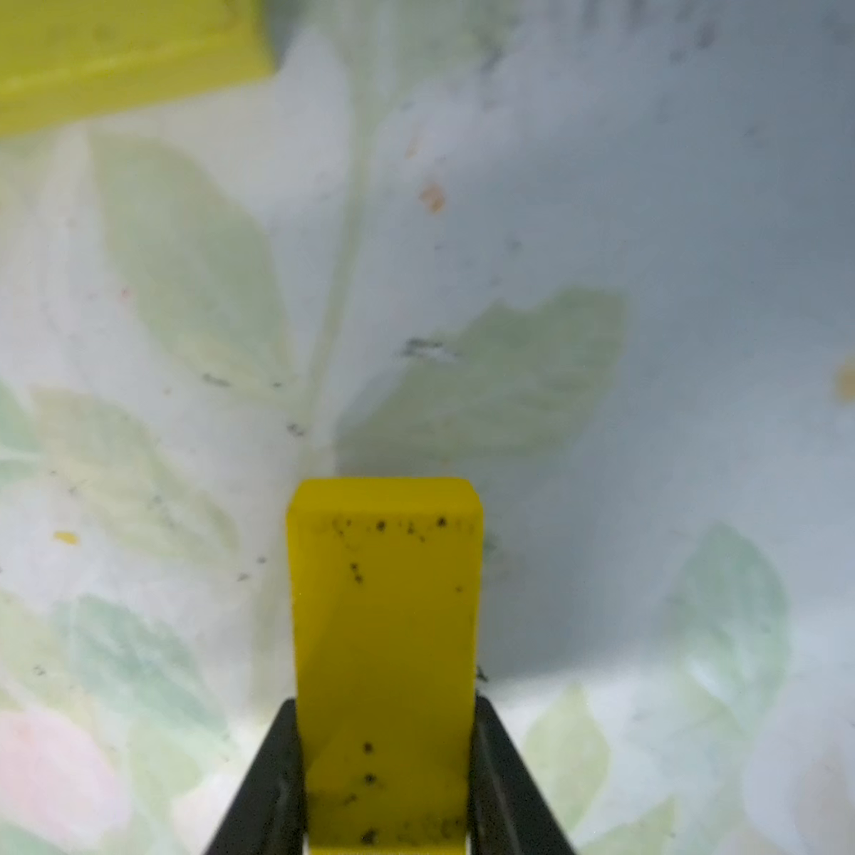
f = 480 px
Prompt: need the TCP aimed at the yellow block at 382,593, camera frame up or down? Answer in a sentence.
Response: Go up.

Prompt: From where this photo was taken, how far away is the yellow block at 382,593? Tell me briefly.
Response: 7.6 centimetres.

